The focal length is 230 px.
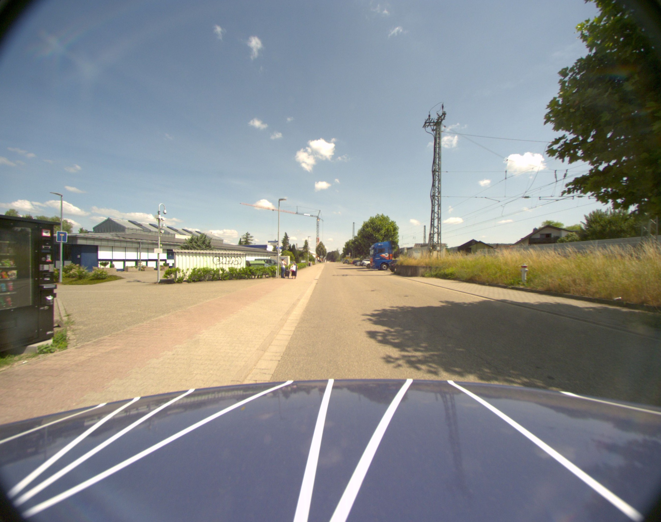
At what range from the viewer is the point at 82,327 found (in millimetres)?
5289

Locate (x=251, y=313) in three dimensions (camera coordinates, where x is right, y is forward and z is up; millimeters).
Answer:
(-2438, 7033, -1516)

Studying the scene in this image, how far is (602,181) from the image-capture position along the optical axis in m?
5.71

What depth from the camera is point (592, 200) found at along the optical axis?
6289mm

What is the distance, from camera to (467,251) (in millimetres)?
71681

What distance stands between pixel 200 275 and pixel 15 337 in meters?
12.9

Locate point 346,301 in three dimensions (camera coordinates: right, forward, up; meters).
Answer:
(0.62, 9.62, -1.57)

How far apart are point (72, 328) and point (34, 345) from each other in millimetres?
1958

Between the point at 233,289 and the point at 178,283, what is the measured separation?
5449 mm

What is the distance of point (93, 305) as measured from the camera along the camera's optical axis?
8144 mm

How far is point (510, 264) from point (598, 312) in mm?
5919

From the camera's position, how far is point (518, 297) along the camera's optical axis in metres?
9.76

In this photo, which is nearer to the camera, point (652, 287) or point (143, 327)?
point (143, 327)

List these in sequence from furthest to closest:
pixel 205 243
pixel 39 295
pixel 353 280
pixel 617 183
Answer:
pixel 205 243
pixel 353 280
pixel 617 183
pixel 39 295

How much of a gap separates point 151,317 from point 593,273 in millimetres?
14370

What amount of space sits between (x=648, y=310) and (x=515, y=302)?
2915 millimetres

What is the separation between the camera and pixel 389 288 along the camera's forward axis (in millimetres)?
13554

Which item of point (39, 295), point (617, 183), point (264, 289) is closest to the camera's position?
point (39, 295)

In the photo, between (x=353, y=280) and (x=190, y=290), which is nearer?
(x=190, y=290)

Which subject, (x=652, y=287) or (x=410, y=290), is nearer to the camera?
(x=652, y=287)

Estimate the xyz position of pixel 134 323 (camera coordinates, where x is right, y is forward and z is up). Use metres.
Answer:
(-4.83, 5.67, -1.46)

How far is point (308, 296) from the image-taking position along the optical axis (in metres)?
10.6

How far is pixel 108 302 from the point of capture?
28.5 feet
